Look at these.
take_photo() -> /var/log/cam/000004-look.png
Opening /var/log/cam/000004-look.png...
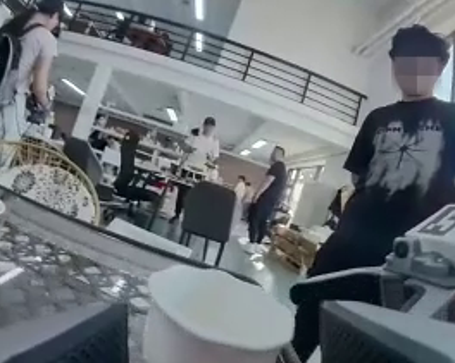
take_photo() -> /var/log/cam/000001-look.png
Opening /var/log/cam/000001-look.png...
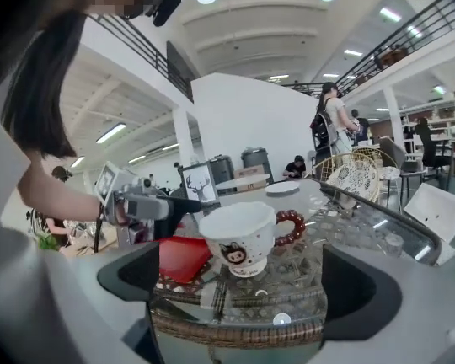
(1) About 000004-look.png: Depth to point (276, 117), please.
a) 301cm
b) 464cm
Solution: b)
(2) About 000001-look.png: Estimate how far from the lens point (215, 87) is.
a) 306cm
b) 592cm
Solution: a)
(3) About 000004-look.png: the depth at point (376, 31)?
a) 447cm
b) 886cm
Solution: a)
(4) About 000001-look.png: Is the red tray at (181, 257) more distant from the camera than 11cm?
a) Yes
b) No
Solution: a)
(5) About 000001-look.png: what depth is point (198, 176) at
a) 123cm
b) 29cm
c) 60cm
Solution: c)
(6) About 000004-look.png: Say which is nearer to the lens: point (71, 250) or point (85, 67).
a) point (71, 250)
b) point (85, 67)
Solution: a)
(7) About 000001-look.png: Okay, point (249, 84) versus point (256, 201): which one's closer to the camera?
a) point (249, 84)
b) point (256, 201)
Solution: b)
